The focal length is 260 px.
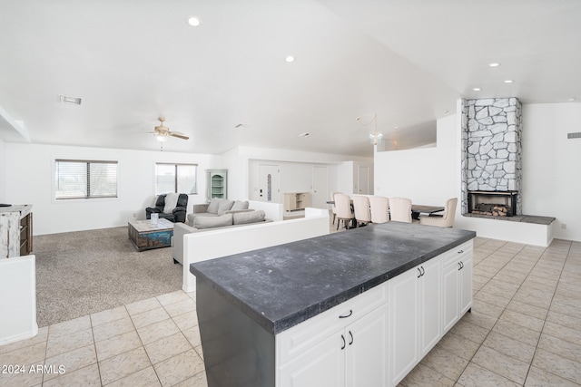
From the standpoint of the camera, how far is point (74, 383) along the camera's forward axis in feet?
5.56

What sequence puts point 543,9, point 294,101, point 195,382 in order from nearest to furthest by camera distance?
point 195,382
point 543,9
point 294,101

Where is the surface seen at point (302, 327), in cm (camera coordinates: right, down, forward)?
(5, 52, 102)

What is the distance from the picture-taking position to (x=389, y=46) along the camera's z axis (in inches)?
135

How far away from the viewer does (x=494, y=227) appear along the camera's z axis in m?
5.48

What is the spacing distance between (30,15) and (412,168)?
7.89 m

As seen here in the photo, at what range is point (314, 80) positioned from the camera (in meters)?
4.41

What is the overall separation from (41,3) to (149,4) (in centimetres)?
90

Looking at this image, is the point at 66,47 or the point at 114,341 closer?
the point at 114,341

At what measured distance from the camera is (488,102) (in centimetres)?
568

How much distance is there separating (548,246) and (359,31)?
5.37 meters

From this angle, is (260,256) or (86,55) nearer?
(260,256)

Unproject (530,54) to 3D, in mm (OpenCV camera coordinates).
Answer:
(3096, -1791, 3385)

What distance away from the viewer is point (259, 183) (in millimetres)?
8406

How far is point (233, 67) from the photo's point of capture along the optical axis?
3.73 m

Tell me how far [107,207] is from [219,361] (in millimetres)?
7197

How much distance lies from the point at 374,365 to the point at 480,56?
4113 mm

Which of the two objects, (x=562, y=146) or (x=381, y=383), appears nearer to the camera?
(x=381, y=383)

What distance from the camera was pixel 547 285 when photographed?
10.5 ft

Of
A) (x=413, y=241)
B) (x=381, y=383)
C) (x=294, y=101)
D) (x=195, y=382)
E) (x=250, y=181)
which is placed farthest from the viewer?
(x=250, y=181)

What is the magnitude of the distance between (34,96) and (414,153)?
26.7 ft

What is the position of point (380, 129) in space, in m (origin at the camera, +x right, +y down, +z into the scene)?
(2.63, -1.88, 7.64)

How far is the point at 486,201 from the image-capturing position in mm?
5914
